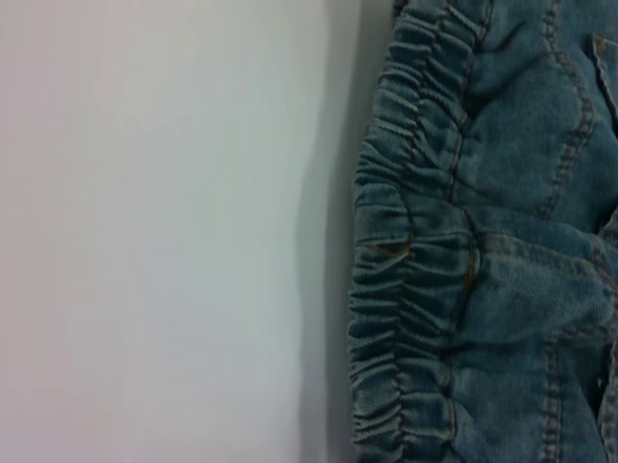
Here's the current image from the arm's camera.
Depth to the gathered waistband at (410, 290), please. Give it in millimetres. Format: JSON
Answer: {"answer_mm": 228}
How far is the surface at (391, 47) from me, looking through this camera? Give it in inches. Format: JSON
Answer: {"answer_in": 9.6}
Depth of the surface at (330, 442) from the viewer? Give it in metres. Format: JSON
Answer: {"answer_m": 0.216}
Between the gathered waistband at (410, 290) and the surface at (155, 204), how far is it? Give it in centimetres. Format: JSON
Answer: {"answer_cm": 10.2}
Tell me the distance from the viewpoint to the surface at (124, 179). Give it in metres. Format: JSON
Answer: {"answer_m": 0.188}
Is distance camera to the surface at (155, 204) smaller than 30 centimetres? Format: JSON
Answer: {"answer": true}
